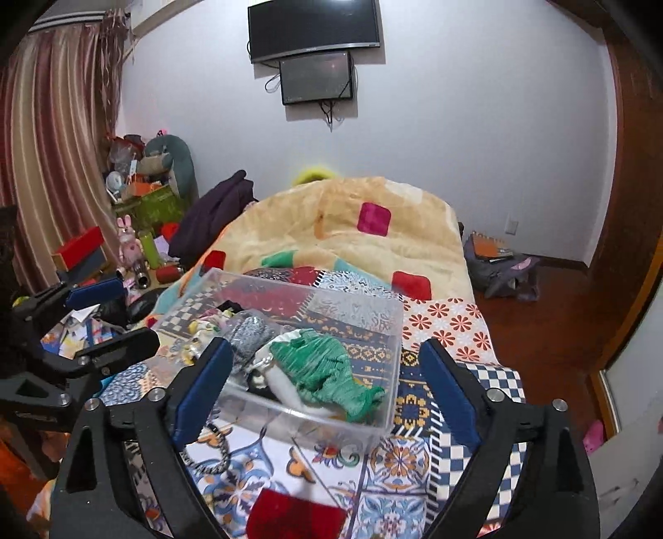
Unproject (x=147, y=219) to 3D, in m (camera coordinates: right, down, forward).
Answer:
(-1.124, -0.356, 1.328)

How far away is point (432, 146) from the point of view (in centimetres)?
121.4

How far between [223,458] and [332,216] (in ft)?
2.02

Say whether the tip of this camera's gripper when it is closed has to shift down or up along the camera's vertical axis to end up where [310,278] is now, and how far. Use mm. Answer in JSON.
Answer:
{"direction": "up", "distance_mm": 29}

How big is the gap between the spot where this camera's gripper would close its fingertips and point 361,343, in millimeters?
205

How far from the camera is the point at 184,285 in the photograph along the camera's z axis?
2.078 ft

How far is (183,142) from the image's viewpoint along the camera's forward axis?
1423 millimetres

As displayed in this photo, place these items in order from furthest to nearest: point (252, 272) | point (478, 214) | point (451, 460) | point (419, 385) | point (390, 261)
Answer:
point (478, 214) > point (390, 261) > point (252, 272) > point (419, 385) > point (451, 460)

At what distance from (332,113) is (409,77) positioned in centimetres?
49.2

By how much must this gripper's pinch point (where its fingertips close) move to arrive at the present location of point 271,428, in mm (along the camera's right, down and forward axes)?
(-53, 116, 88)

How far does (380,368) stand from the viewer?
287 mm

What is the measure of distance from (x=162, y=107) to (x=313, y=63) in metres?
1.20

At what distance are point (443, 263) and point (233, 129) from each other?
1488 millimetres

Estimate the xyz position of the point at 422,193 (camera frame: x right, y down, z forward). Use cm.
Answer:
(30.7, -25.3, 72.5)

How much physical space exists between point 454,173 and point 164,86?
2.10 metres

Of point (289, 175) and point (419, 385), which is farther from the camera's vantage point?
point (289, 175)

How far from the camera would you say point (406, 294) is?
0.50 m

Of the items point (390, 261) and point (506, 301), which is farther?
point (506, 301)

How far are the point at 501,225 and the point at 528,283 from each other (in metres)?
0.45

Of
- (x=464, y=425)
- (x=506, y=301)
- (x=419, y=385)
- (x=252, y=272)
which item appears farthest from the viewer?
(x=506, y=301)

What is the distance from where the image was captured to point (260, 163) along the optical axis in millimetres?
1494

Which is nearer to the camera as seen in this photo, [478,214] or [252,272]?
[252,272]

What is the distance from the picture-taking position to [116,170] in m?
1.39

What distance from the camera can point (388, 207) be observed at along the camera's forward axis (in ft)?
2.23

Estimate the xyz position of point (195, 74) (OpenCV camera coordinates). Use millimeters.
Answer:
(-869, -1353, 1168)

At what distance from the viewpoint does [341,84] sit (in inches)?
41.89

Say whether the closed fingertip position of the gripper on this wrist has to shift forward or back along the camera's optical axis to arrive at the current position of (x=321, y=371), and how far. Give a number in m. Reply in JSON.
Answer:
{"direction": "forward", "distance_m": 0.073}
